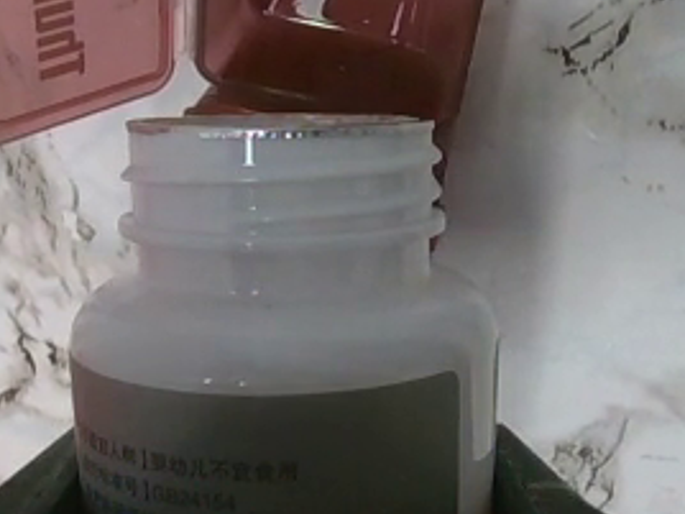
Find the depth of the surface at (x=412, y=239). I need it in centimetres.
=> 10.7 centimetres
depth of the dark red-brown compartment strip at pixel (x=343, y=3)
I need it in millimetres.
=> 135 millimetres
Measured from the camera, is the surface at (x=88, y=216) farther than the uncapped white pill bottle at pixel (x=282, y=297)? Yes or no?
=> Yes
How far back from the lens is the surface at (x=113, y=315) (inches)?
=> 4.2 inches
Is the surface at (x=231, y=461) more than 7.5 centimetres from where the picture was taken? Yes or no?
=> Yes
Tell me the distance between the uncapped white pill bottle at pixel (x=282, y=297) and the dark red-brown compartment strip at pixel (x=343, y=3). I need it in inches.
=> 2.0 inches
